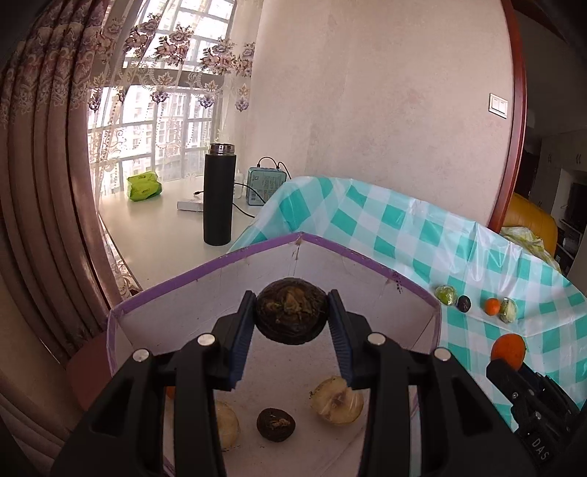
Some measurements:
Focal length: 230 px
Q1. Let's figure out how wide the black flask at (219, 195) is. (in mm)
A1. 66

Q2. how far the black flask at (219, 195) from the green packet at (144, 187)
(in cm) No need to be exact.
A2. 45

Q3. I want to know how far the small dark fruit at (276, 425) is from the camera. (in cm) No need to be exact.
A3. 18

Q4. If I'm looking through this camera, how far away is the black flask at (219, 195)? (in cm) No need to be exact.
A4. 44

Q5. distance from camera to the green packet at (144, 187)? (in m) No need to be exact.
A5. 0.66

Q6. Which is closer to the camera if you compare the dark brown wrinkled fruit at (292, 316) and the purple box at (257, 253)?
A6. dark brown wrinkled fruit

